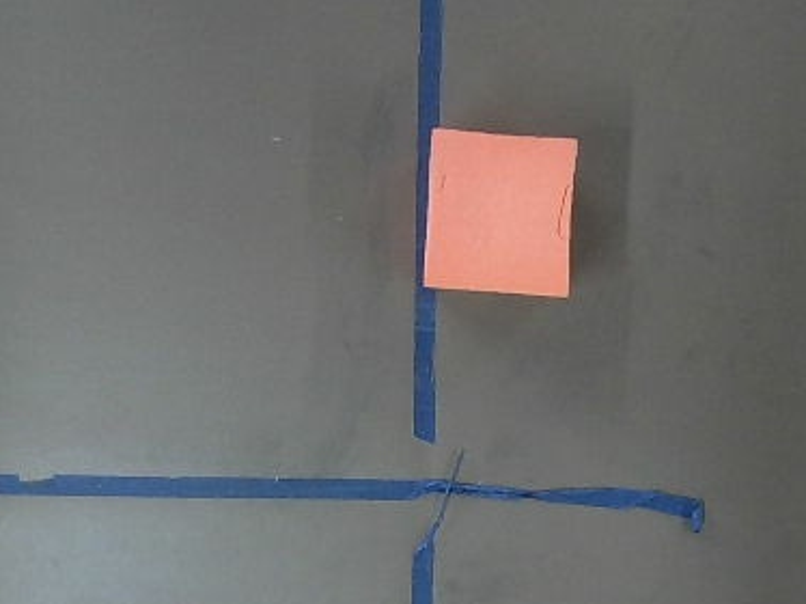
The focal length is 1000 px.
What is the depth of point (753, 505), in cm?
48.5
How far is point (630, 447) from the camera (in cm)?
47.9
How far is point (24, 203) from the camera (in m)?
0.450
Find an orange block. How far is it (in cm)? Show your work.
Pixel: (496, 186)
Endpoints: (495, 289), (504, 136)
Span in pixels = √((504 − 495)² + (289 − 136)²) = 153 px
Real span ≈ 6.1 cm
Depth = focal length × real span / span in pixels = 1000 × 6.1 / 153 = 39.9 cm
